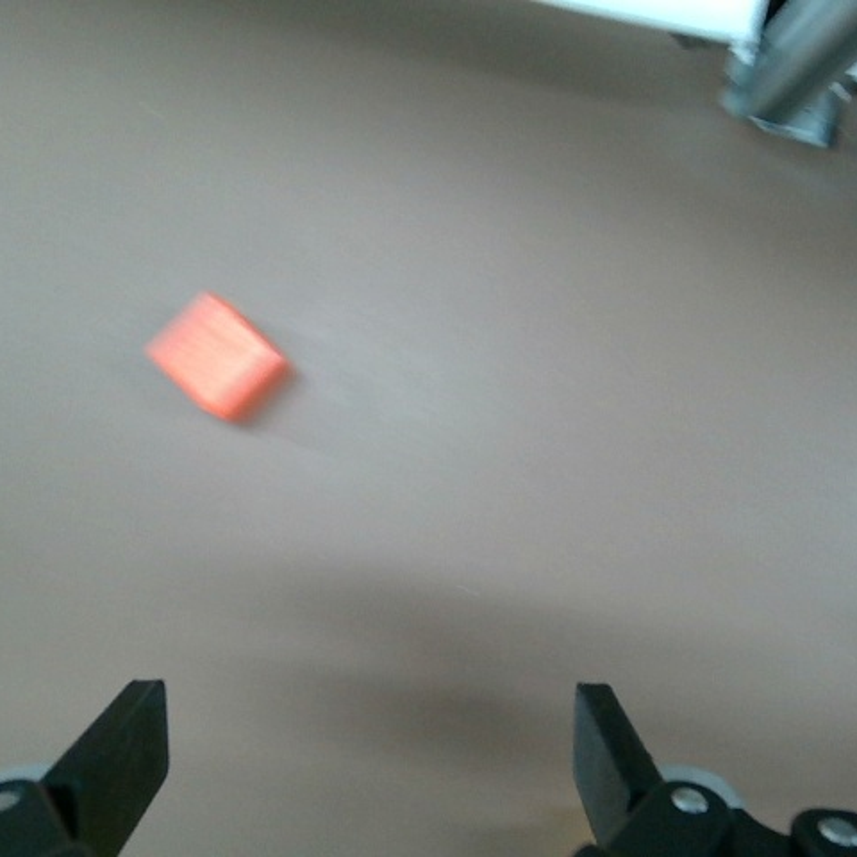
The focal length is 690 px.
vertical end effector jog to the orange-red cube in wrist frame: 9 centimetres up.
the orange-red cube horizontal side vs hand: Left.
tool tip to the orange-red cube along axis: 23 centimetres.
